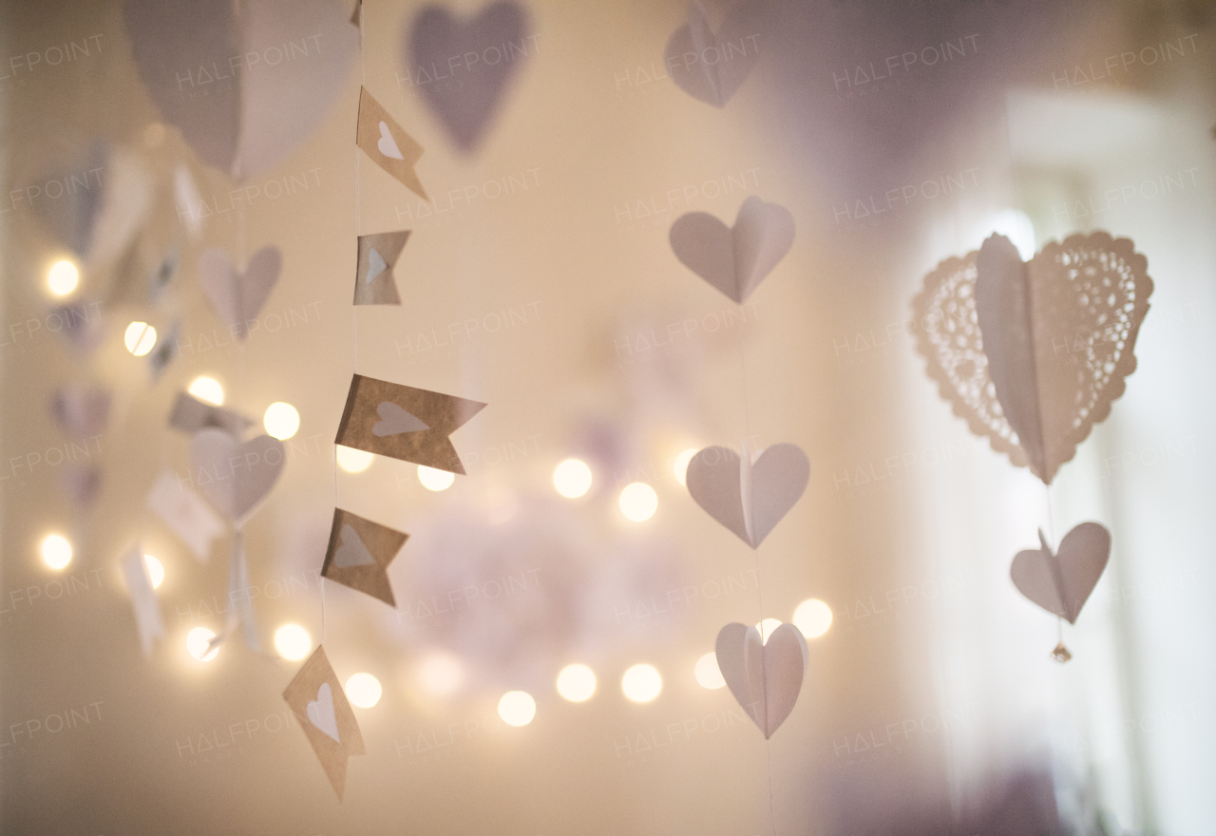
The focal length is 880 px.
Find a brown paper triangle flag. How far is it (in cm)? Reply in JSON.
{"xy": [404, 422], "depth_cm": 34.1}
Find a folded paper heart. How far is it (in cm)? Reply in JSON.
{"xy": [734, 246], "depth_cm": 36.9}
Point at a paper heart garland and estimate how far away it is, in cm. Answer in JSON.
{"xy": [1034, 342], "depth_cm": 39.3}
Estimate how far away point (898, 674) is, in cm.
38.6
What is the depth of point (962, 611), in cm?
39.0
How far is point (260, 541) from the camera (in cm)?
39.7
